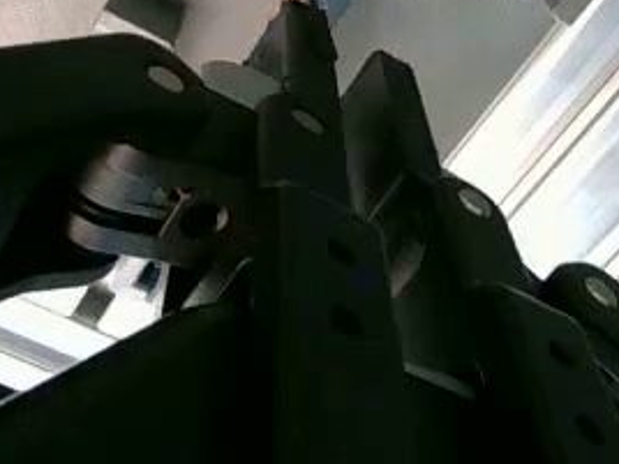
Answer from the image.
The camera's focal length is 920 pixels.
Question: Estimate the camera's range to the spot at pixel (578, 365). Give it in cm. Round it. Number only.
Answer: 10

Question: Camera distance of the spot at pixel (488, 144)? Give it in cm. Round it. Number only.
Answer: 23

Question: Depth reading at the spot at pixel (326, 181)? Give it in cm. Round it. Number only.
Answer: 11

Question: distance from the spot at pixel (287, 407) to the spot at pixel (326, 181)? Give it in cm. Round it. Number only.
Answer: 4

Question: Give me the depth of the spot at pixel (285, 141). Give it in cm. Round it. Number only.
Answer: 12

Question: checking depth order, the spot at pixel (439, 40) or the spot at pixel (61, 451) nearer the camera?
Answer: spot at pixel (61, 451)

